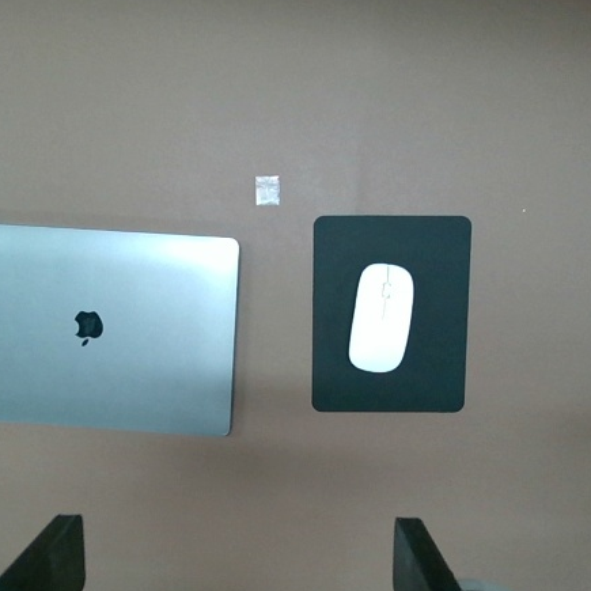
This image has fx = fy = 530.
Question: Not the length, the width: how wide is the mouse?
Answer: Approx. 6.2 centimeters.

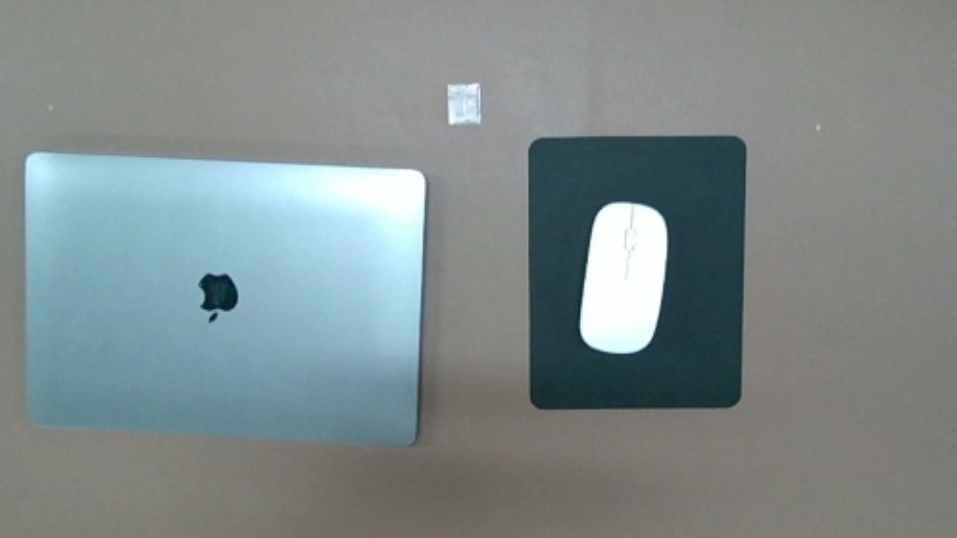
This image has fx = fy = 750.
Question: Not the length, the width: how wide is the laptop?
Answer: Approx. 21.0 centimeters.

